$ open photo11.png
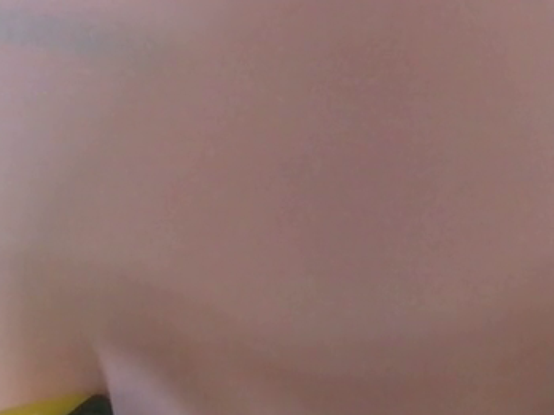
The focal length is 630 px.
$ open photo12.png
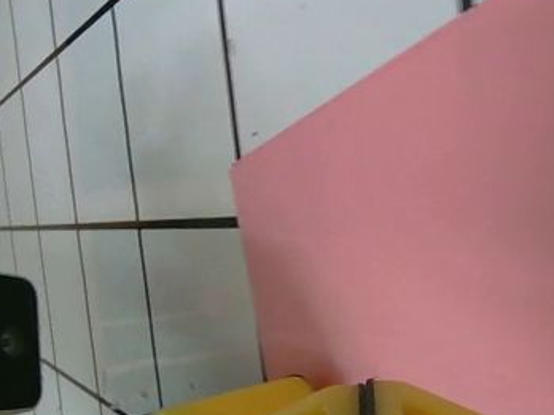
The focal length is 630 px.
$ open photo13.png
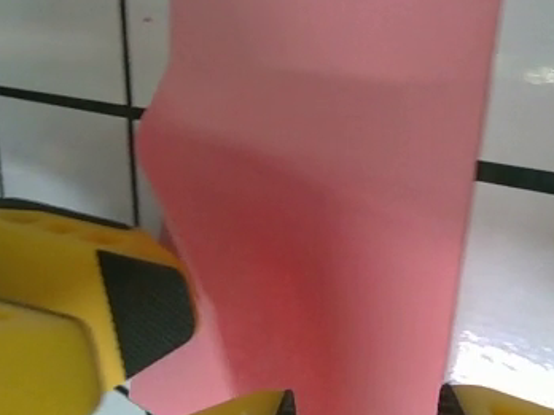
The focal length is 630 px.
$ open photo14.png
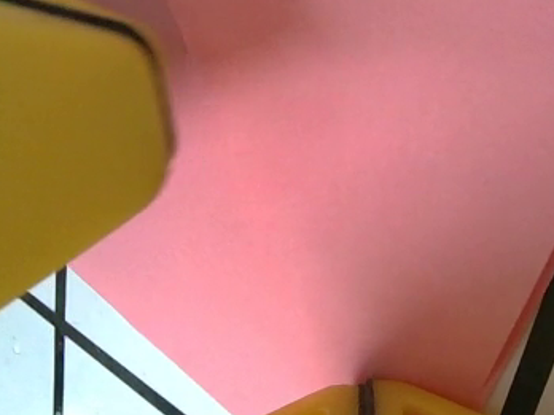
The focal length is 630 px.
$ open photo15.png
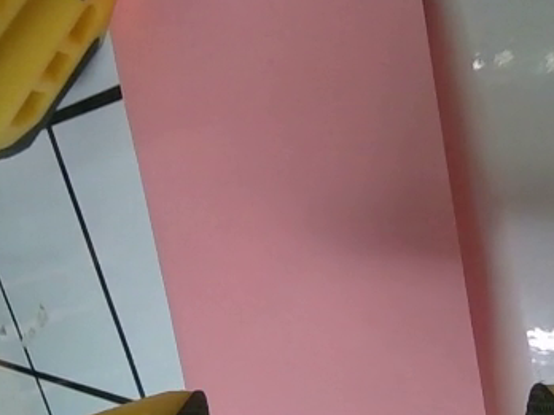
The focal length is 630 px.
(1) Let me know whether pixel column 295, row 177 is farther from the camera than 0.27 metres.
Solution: no
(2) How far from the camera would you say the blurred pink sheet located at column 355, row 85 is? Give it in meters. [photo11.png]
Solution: Approximately 0.075 metres.
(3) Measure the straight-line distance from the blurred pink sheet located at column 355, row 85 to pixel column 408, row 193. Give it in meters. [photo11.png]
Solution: roughly 0.015 metres
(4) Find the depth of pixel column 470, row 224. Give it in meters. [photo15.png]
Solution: Its depth is about 0.102 metres.
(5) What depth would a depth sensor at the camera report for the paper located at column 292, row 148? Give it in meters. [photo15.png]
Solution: 0.128 metres or so.
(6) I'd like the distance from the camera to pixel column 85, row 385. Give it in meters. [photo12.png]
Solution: It's roughly 0.405 metres from the lens.
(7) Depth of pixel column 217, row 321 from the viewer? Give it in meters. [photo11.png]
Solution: Its depth is about 0.088 metres.
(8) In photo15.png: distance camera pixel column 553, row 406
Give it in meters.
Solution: Somewhere near 0.078 metres.
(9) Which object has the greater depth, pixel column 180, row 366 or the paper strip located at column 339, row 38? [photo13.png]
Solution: Pixel column 180, row 366 is further.
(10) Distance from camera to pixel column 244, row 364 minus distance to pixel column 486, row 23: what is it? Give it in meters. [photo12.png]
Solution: Pixel column 244, row 364 sits 0.103 metres further back.
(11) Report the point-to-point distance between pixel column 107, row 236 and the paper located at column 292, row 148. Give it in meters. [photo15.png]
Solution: It comes to 0.093 metres.
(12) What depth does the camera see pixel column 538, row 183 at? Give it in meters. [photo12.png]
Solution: 0.111 metres from the camera.
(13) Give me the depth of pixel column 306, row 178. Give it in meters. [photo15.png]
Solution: It's 0.128 metres away.
